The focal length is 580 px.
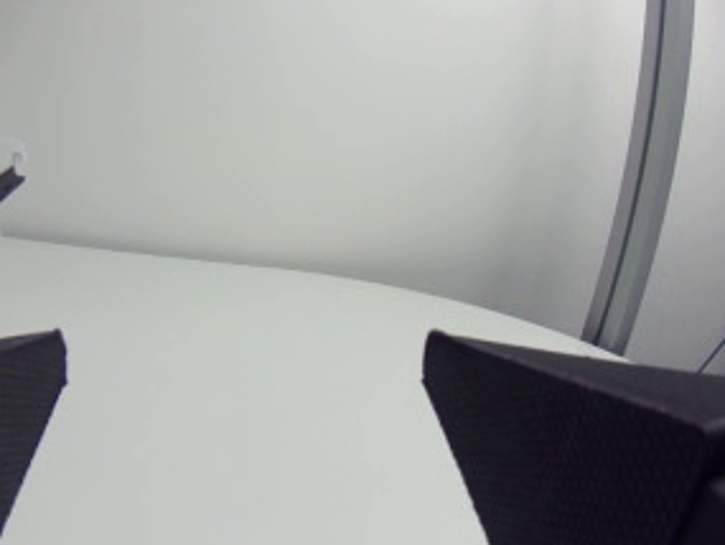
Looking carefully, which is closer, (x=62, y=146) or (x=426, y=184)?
(x=62, y=146)

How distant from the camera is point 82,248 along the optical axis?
721 millimetres

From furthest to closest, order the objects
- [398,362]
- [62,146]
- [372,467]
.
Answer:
[62,146], [398,362], [372,467]

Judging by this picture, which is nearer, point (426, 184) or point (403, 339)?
point (403, 339)

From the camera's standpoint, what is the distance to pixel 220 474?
0.366 metres

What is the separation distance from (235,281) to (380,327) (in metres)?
0.197

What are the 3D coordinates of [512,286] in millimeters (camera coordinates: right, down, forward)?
(251, 27, 948)

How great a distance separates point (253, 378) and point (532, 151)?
1.946ft

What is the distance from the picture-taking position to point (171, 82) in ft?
2.316

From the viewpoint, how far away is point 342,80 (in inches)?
30.11

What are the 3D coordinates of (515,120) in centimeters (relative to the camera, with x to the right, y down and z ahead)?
(24.1, -22.4, 85.2)

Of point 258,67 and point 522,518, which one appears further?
point 258,67

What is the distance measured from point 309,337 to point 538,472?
0.548 metres

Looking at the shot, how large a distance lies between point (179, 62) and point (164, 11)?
0.239ft

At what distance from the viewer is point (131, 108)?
2.305 ft

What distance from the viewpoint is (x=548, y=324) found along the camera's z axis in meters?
0.994

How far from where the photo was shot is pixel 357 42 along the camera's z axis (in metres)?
0.752

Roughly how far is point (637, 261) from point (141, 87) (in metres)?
0.687

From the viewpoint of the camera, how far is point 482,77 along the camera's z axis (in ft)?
2.676

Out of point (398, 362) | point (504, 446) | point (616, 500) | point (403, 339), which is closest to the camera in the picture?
point (616, 500)

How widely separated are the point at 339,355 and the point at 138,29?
0.490 m

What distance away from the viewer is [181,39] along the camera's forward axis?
0.690 meters

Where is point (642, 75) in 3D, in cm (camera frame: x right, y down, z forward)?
(37.1, -23.5, 65.5)
